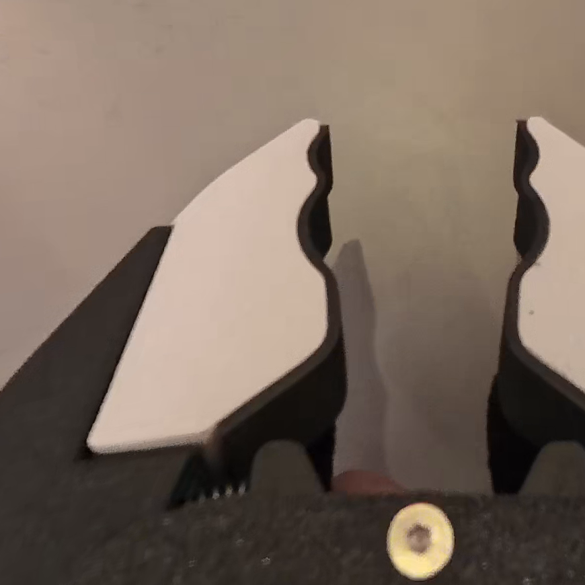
<question>Which is closer to where the photo was taken from, the surface at (x=136, y=214) or the surface at (x=76, y=563)?</question>
<answer>surface at (x=76, y=563)</answer>
<question>Calculate the distance from the surface at (x=76, y=563) to the surface at (x=136, y=214). [mm]</question>
<answer>146</answer>
<question>Between the surface at (x=408, y=365) and the surface at (x=101, y=222), what's closest to the camera?</question>
<answer>surface at (x=408, y=365)</answer>
<question>depth of the surface at (x=412, y=428)
[mm]</question>
<answer>159</answer>
